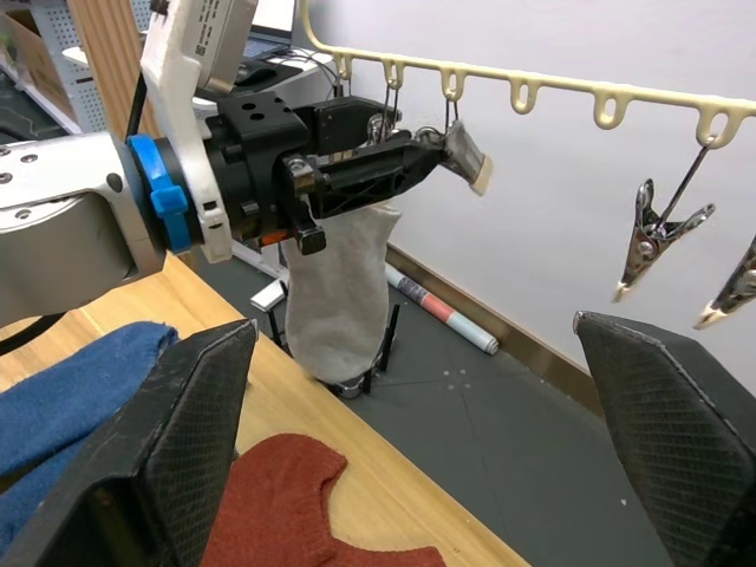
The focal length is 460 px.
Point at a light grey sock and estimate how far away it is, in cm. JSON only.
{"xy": [337, 289], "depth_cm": 31.2}
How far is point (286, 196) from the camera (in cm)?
19.1
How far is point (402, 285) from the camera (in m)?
1.403
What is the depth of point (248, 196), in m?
0.188
